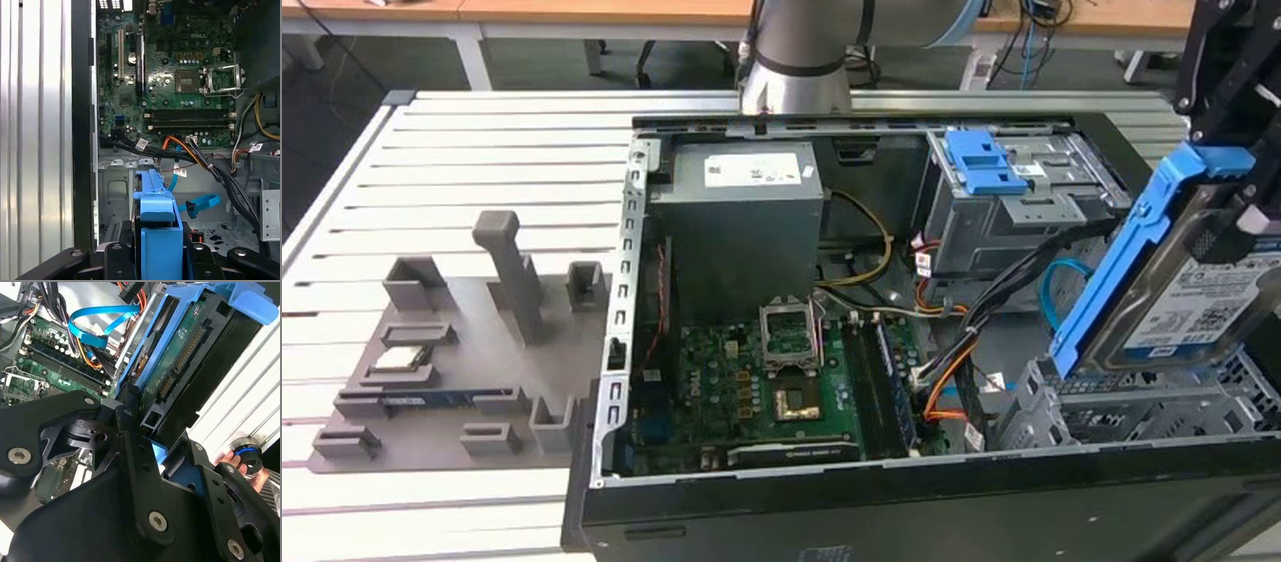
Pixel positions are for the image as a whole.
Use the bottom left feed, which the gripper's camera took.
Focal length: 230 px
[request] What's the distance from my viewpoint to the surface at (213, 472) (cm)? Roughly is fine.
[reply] 10 centimeters.
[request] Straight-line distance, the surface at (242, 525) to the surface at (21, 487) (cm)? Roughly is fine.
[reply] 9 centimeters.
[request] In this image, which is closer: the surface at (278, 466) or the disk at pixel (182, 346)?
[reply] The disk at pixel (182, 346).
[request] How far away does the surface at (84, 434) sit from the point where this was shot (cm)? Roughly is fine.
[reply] 11 centimeters.
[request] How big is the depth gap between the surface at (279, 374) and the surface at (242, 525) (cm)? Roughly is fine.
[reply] 33 centimeters.
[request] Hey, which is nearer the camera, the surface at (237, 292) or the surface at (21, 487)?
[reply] The surface at (21, 487).
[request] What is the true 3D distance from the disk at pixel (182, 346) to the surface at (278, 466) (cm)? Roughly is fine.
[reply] 58 centimeters.
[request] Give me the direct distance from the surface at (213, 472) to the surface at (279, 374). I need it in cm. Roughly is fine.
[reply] 41 centimeters.
